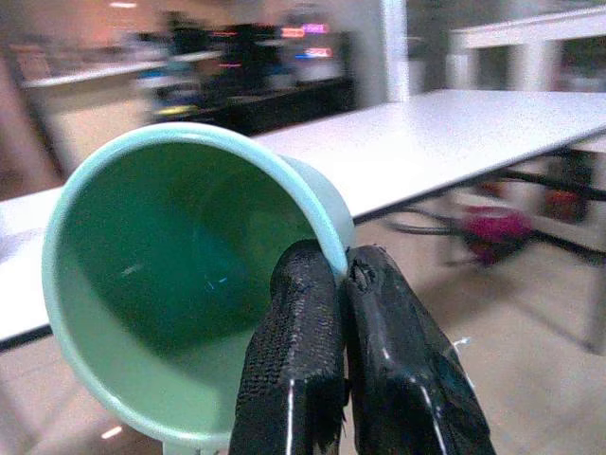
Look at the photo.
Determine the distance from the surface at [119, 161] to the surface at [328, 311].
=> 6.5 centimeters.
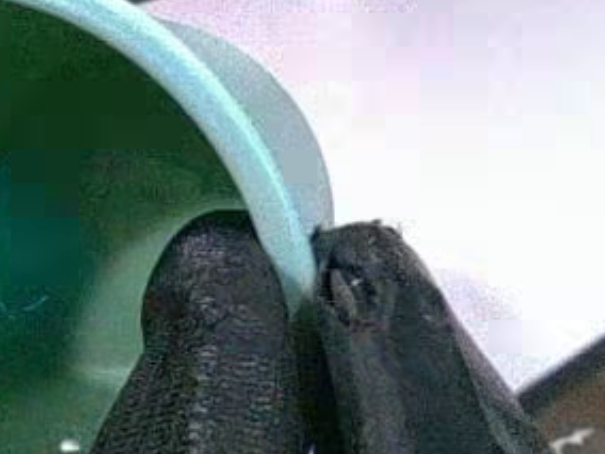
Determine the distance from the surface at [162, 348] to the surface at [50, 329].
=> 8.2 centimeters.
